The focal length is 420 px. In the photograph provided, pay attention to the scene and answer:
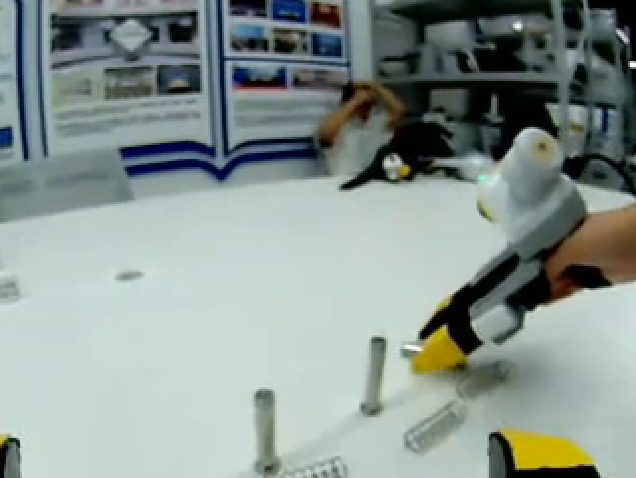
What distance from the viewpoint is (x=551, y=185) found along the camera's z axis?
0.250 metres

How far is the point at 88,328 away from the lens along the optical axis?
38.0 cm

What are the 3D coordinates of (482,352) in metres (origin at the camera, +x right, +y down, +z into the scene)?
(0.155, 0.102, 0.358)

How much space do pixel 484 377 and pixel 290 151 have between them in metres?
2.445

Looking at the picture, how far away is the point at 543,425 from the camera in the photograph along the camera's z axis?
254 mm

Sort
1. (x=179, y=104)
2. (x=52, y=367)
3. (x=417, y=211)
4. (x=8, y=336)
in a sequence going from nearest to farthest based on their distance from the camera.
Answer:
1. (x=52, y=367)
2. (x=8, y=336)
3. (x=417, y=211)
4. (x=179, y=104)

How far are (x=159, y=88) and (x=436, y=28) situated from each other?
2.317 metres

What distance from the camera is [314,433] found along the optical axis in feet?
0.859

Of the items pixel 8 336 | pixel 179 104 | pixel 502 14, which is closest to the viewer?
pixel 8 336

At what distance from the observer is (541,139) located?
249 millimetres

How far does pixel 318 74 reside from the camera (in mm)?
2632

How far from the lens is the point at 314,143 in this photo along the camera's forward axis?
2.739m

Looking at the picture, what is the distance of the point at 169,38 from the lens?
202.1cm

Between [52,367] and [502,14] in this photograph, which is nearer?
[52,367]

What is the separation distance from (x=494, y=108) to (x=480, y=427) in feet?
12.878

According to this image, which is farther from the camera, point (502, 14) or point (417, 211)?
point (502, 14)

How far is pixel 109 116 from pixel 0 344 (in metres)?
1.942

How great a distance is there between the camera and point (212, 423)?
0.868 feet

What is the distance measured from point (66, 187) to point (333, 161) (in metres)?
1.677

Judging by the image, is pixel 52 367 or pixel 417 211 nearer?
pixel 52 367

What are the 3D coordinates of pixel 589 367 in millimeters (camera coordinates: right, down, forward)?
(256, 114, 316)

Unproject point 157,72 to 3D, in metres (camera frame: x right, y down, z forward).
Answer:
(-0.843, -0.915, 2.033)

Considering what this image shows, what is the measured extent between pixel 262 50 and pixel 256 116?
0.415 meters
